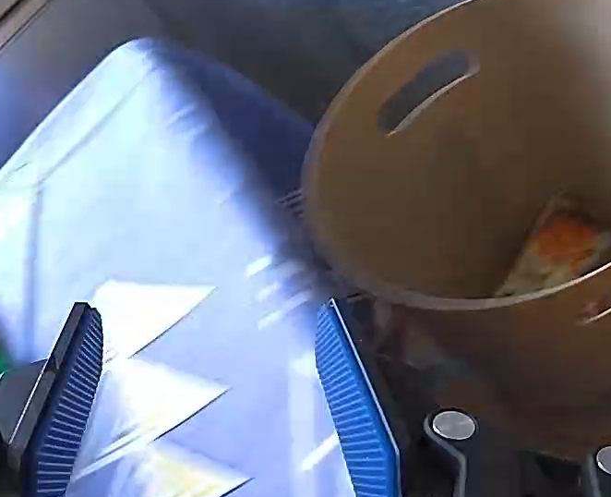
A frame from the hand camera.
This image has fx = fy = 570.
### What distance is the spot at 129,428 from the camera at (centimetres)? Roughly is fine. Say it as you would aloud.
Twenty centimetres.

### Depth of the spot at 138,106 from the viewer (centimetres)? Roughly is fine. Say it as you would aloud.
Thirty-five centimetres.

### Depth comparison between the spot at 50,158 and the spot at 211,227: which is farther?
The spot at 50,158.

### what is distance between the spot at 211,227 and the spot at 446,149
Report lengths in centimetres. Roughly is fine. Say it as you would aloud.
Nineteen centimetres.

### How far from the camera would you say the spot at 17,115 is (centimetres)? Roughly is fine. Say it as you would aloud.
Seventy-six centimetres.

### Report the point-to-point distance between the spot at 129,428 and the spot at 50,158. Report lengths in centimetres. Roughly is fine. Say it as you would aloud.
Twenty-seven centimetres.

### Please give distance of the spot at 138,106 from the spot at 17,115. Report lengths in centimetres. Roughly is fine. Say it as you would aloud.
Fifty-four centimetres.

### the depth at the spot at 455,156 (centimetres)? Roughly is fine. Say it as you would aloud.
Thirty-seven centimetres.

